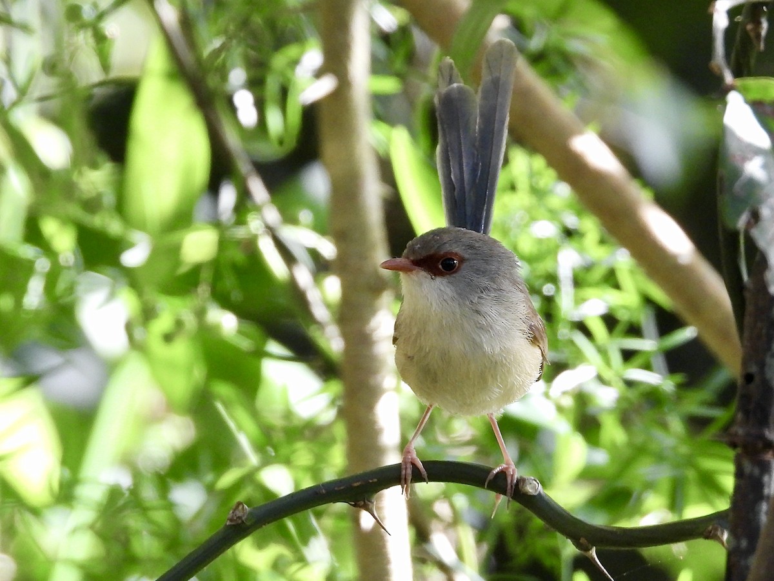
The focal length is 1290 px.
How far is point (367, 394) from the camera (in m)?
0.362
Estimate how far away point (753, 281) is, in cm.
22.8
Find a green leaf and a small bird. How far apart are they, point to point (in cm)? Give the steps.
Green leaf: at (164, 150), depth ~ 41.6 cm
Small bird: at (466, 272), depth ~ 34.6 cm
Gap in the image plane ~ 10.2 cm
Depth gap = 41.6 - 34.6 = 7.0 cm
Straight-line distance = sqrt(gap in the image plane**2 + depth gap**2) = sqrt(10.2**2 + 7.0**2) = 12.4 cm
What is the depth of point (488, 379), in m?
0.320
